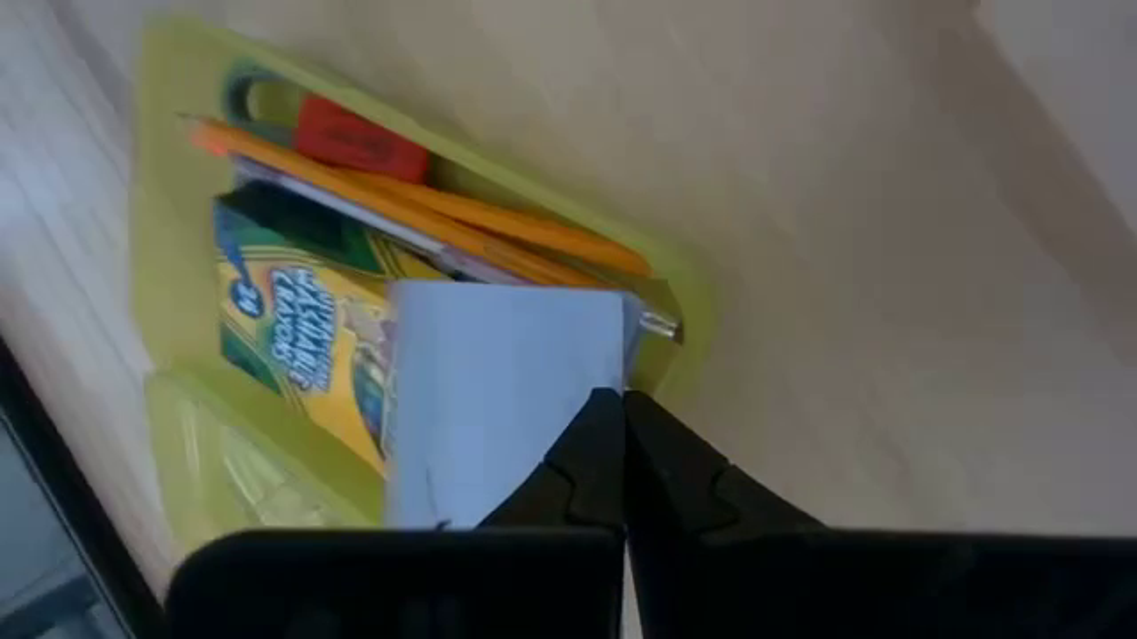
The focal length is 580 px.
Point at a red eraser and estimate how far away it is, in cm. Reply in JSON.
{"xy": [341, 141], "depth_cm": 18.2}
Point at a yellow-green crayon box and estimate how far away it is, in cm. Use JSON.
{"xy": [310, 267], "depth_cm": 18.1}
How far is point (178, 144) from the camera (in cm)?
23.1
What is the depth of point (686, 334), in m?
0.169
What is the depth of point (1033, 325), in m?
0.131
